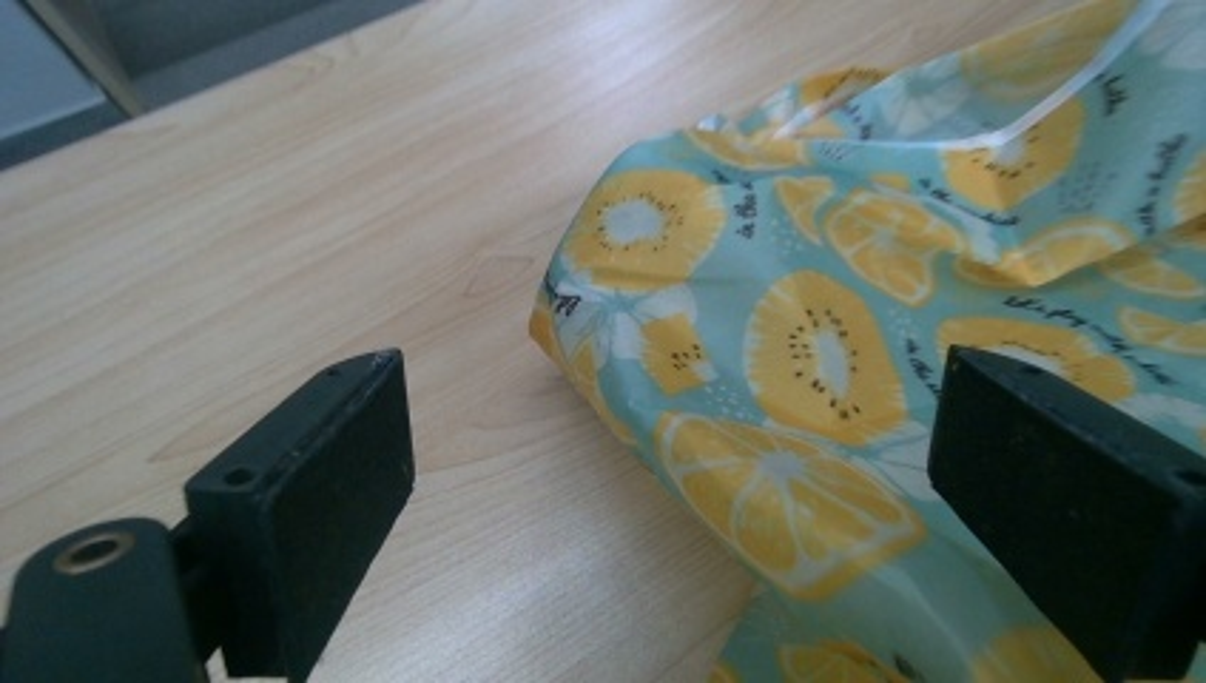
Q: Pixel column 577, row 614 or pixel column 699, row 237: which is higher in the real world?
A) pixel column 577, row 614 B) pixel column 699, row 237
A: B) pixel column 699, row 237
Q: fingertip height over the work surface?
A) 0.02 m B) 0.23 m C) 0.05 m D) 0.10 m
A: D) 0.10 m
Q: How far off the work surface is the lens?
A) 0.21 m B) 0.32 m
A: A) 0.21 m
